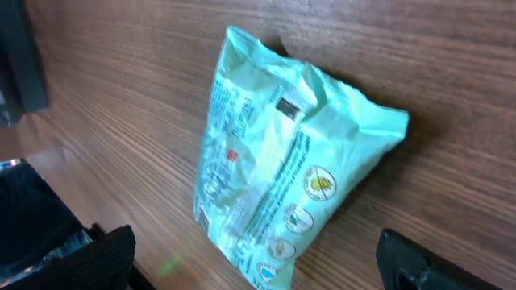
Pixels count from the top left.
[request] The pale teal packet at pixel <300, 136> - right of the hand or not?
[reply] Yes
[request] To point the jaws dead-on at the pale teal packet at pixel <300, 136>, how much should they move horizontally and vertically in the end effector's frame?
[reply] Right by 1.6 cm, up by 3.5 cm
